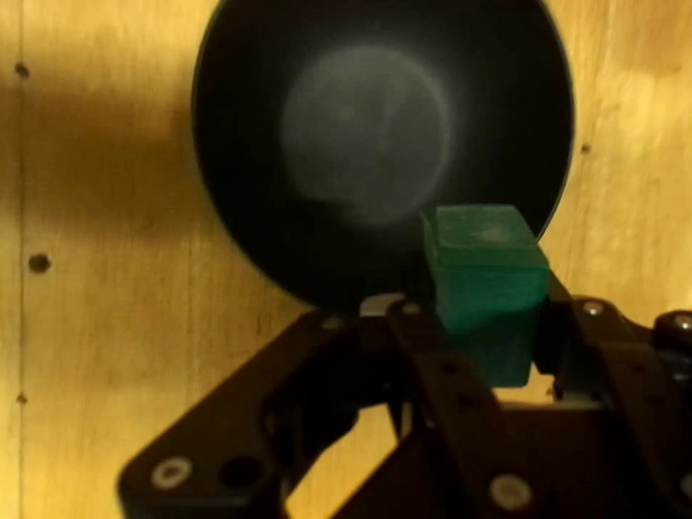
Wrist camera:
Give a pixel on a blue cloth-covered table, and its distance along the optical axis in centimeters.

not in the image

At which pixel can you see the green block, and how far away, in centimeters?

x=490, y=303, 14.0 cm

